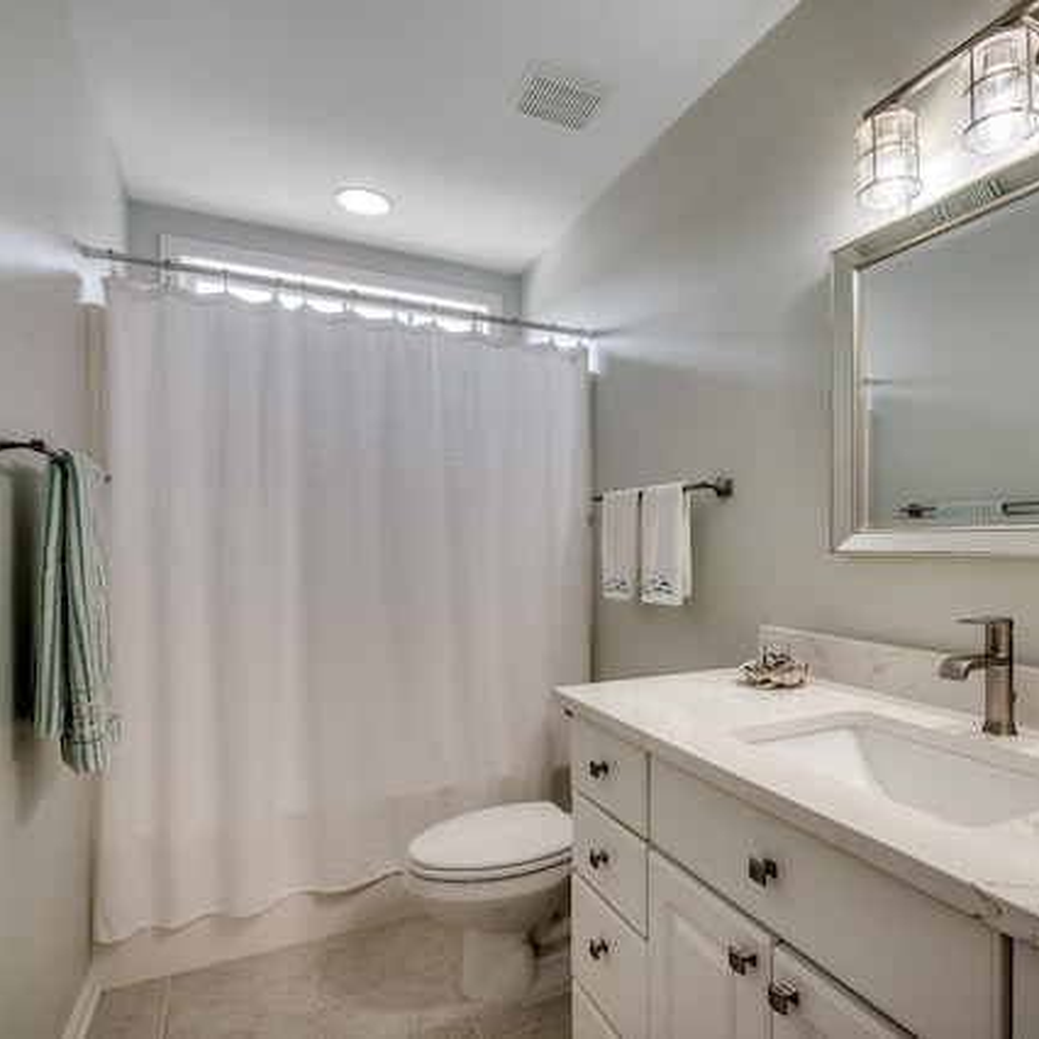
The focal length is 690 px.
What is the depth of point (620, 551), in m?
2.17
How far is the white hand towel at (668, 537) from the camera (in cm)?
195.3
